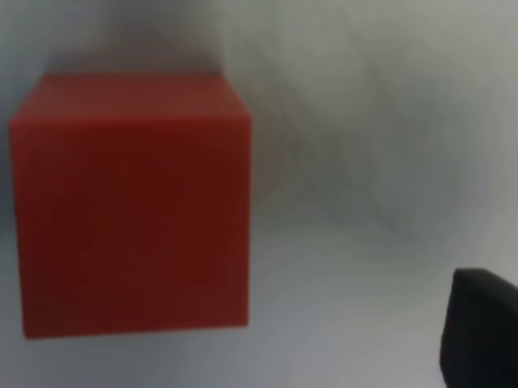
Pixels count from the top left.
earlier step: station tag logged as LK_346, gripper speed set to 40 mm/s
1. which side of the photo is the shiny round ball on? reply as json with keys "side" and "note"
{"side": null, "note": "there's no shiny round ball here, the main object is a block with flat faces and straight edges"}
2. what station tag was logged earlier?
the station tag logged earlier was LK_346.
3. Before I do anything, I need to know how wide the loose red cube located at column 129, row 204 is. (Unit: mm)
That'd be about 40 mm.
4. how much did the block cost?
can't tell from a photo
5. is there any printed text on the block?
no, it's plain
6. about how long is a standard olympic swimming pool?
an olympic swimming pool is 50 metres long.
